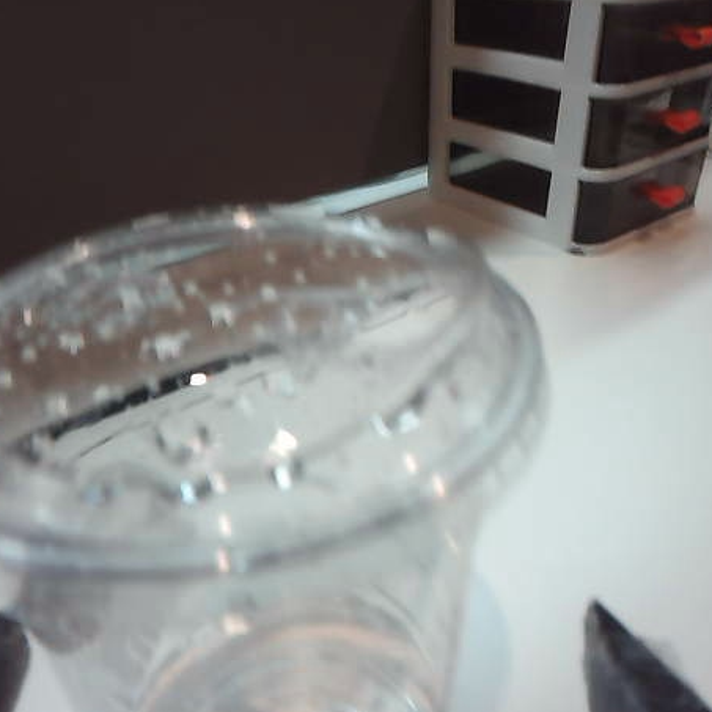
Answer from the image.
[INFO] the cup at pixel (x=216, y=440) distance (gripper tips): 22.7 cm
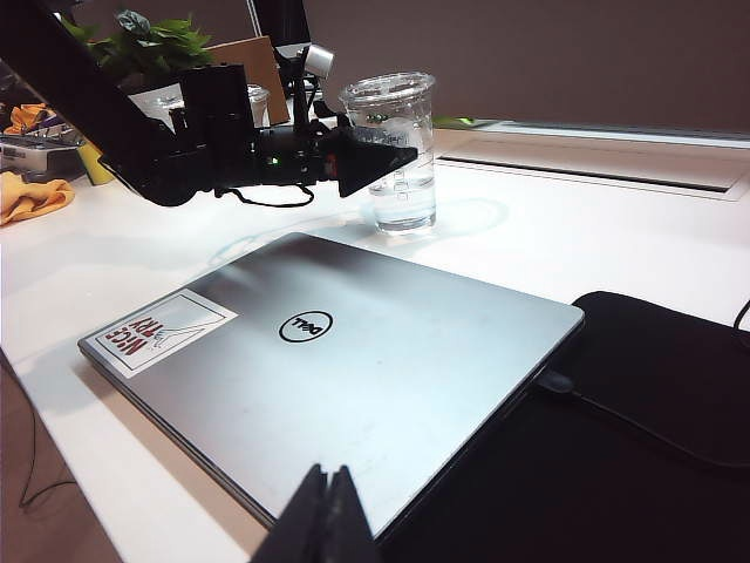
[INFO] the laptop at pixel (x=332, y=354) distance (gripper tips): 26.2 cm
